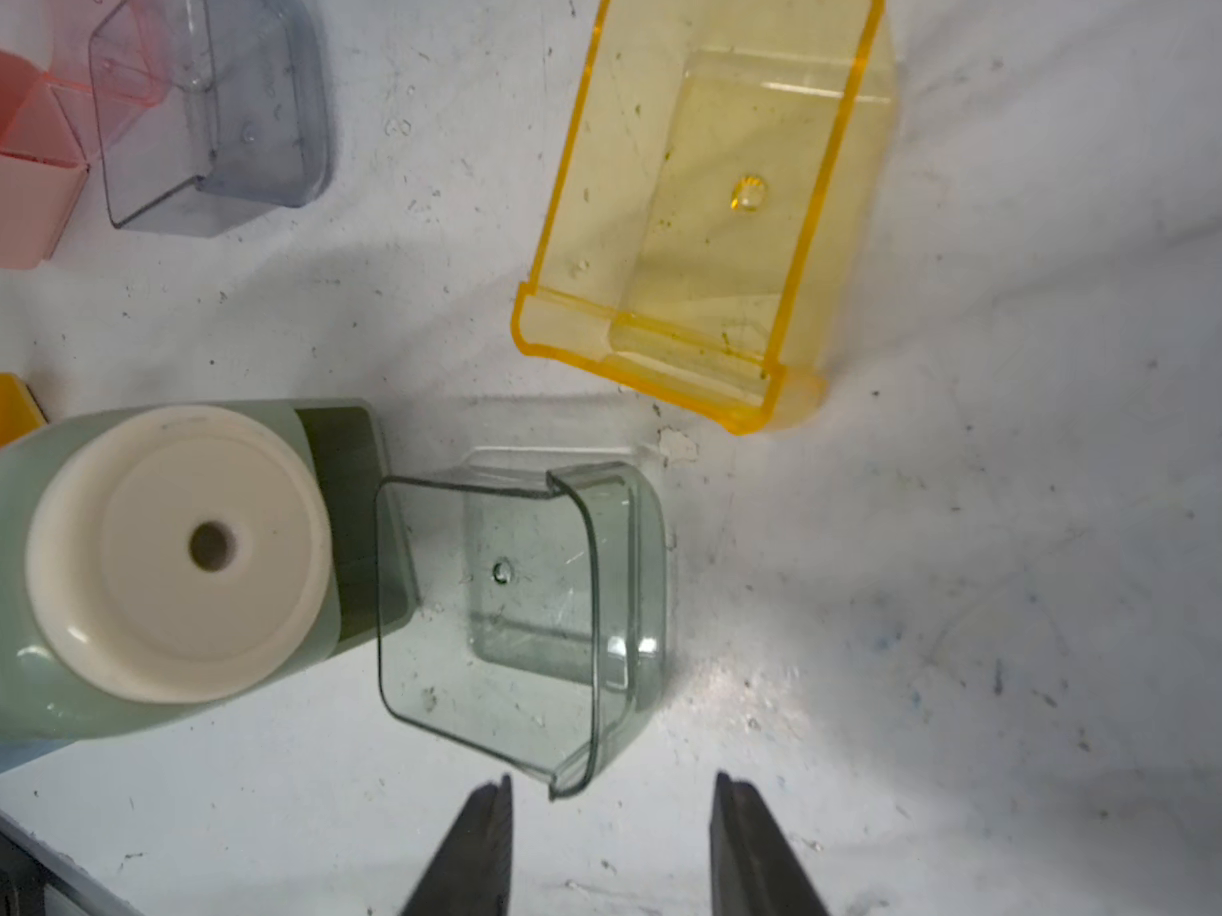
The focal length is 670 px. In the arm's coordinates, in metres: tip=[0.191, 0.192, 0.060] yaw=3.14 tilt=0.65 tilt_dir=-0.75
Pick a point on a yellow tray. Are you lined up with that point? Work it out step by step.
Yellow tray: at (706, 188)
Spot straight below the gripper: (733, 692)
Gap right in the picture: about -0.005 m
Gap up in the picture: about 0.094 m
Picture right, in the arm's axes = (cos(yaw), sin(yaw)) = (cos(3.14), sin(3.14)) = (-1.000, 0.002)
Picture up, in the arm's axes = (-sin(yaw), cos(yaw)) = (-0.002, -1.000)
Move = gap right * picture right + gap up * picture up = -0.005 * (-1.000, 0.002) + 0.094 * (-0.002, -1.000) = (0.005, -0.094) m
Target = tip + move = (0.191, 0.192) + (0.005, -0.094) = (0.196, 0.098) m
Distance to move = sqrt(0.005^2 + (-0.094)^2) = 0.094 m
Lined up (within 0.02 m)? 0.094 >= 0.02, so no
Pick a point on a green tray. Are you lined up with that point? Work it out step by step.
Green tray: at (521, 605)
Spot straight below the gripper: (733, 692)
Gap right in the picture: about -0.053 m
Gap up in the picture: about 0.010 m
Picture right, in the arm's axes = (cos(yaw), sin(yaw)) = (cos(3.14), sin(3.14)) = (-1.000, 0.002)
Picture up, in the arm's axes = (-sin(yaw), cos(yaw)) = (-0.002, -1.000)
Move = gap right * picture right + gap up * picture up = -0.053 * (-1.000, 0.002) + 0.010 * (-0.002, -1.000) = (0.053, -0.010) m
Target = tip + move = (0.191, 0.192) + (0.053, -0.010) = (0.244, 0.182) m
Distance to move = sqrt(0.053^2 + (-0.010)^2) = 0.054 m
Lined up (within 0.02 m)? 0.054 >= 0.02, so no
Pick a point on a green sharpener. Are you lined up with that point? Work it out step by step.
Green sharpener: at (125, 564)
Spot straight below the gripper: (733, 692)
Gap right in the picture: about -0.077 m
Gap up in the picture: about 0.030 m
Picture right, in the arm's axes = (cos(yaw), sin(yaw)) = (cos(3.14), sin(3.14)) = (-1.000, 0.002)
Picture up, in the arm's axes = (-sin(yaw), cos(yaw)) = (-0.002, -1.000)
Move = gap right * picture right + gap up * picture up = -0.077 * (-1.000, 0.002) + 0.030 * (-0.002, -1.000) = (0.077, -0.030) m
Target = tip + move = (0.191, 0.192) + (0.077, -0.030) = (0.268, 0.162) m
Distance to move = sqrt(0.077^2 + (-0.030)^2) = 0.083 m
Lined up (within 0.02 m)? 0.083 >= 0.02, so no
